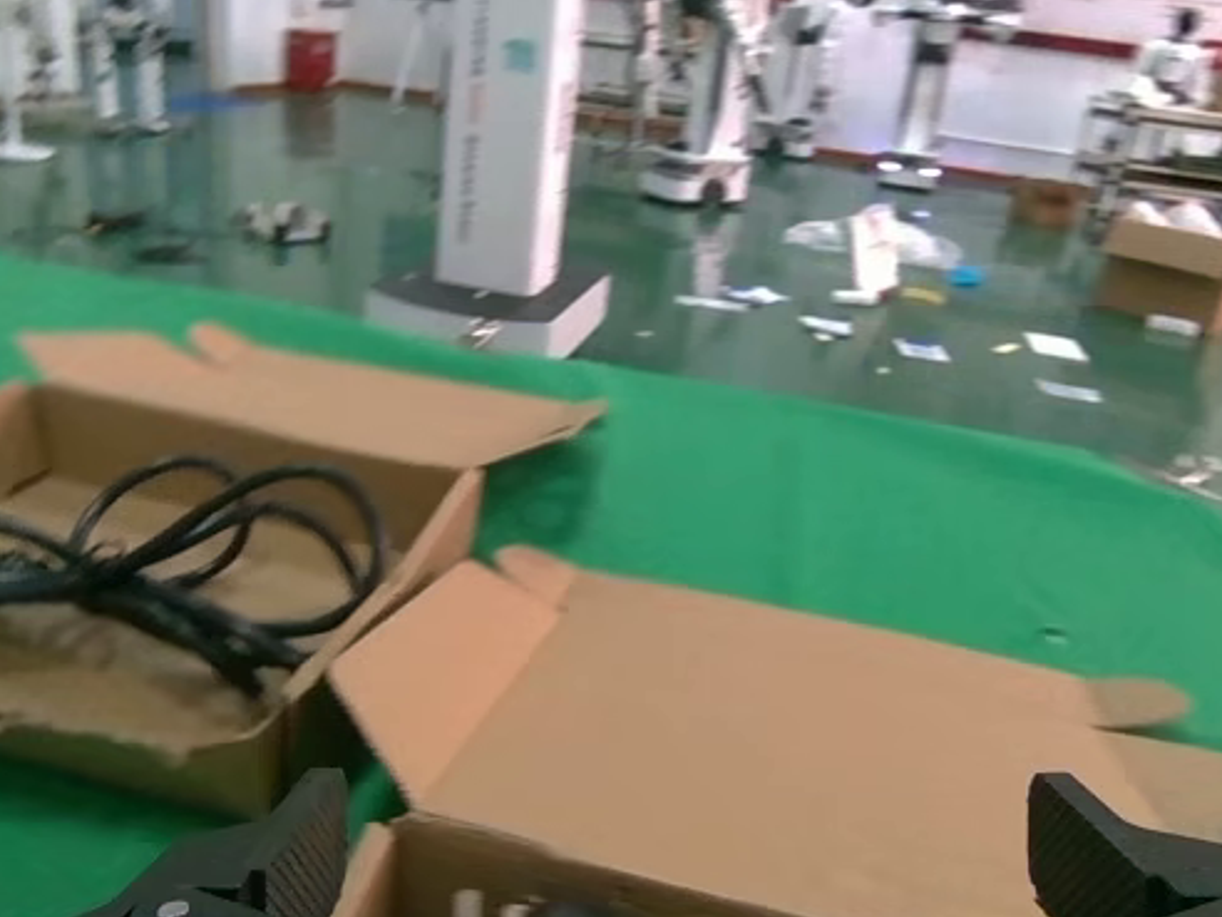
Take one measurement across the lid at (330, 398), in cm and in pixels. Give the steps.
Real size ≈ 29.9 cm
Endpoints: (24, 337), (547, 442)
Size in the image = √((547 - 24)² + (442 - 337)²) = 533 px
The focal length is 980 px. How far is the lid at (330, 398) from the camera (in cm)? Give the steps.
Distance = focal length · real size / size in the image = 980 · 29.9 / 533 = 55.0 cm
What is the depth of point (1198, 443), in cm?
304.0
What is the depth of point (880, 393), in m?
3.10
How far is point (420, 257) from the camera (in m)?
4.03
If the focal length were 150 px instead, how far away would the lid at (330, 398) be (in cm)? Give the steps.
Distance = focal length · real size / size in the image = 150 · 29.9 / 533 = 8.4 cm
